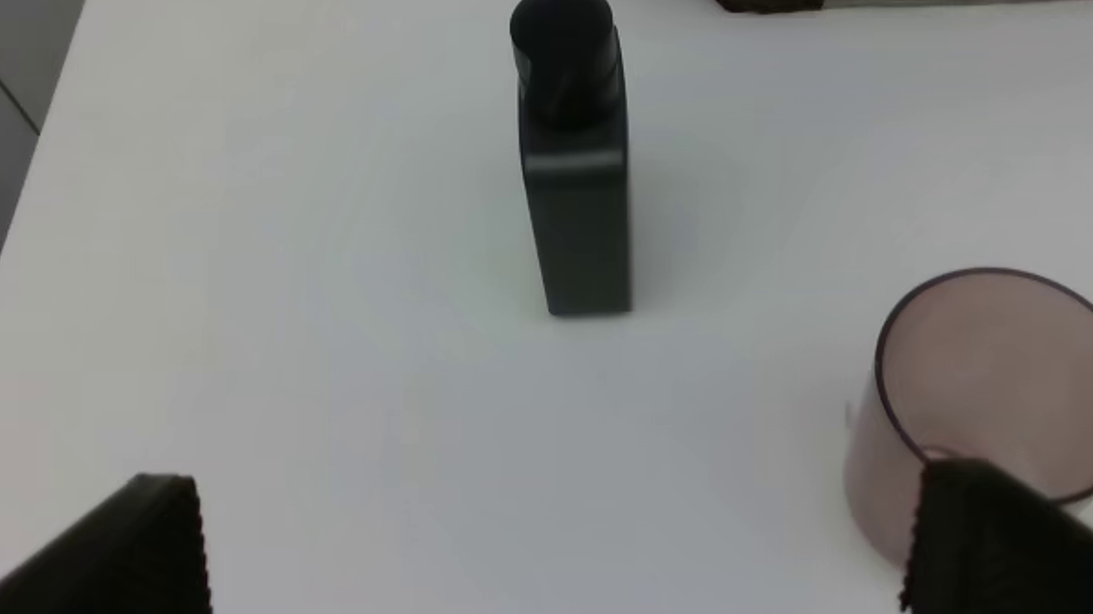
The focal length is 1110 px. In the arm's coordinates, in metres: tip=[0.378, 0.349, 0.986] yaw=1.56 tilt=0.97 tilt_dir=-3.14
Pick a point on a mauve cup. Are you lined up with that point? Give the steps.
Mauve cup: pixel (989, 361)
Going straight down, the gripper lands: below the picture
Error right in the picture ≈ 0.131 m
Error up in the picture ≈ 0.103 m
Picture right, in the arm's axes = (cos(yaw), sin(yaw)) = (cos(1.56), sin(1.56)) = (0.011, 1.000)
Picture up, in the arm's axes = (-sin(yaw), cos(yaw)) = (-1.000, 0.011)
Move = error right × picture right + error up × picture up = 0.131 × (0.011, 1.000) + 0.103 × (-1.000, 0.011) = (-0.102, 0.132) m
Goal = tip + move = (0.378, 0.349) + (-0.102, 0.132) = (0.276, 0.481) m
Distance to move = √((-0.102)² + 0.132²) = 0.167 m
Lined up (within 0.02 m)? 0.167 ≥ 0.02, so no
